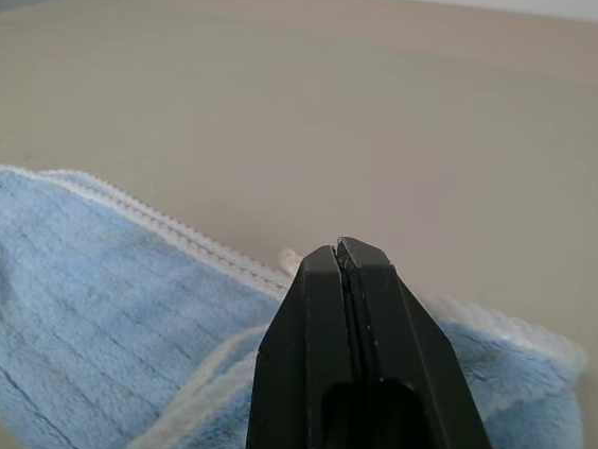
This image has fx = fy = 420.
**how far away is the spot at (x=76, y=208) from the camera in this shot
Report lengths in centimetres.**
Close to 19.6 cm.

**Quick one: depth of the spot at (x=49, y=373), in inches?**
Approximately 5.0 in.

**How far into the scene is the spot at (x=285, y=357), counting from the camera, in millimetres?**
The spot at (x=285, y=357) sits about 62 mm away.

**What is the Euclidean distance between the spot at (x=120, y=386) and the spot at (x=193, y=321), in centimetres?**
About 2.9 cm, straight-line.

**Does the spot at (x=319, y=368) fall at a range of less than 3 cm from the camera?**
No

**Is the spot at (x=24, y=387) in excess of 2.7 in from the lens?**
Yes

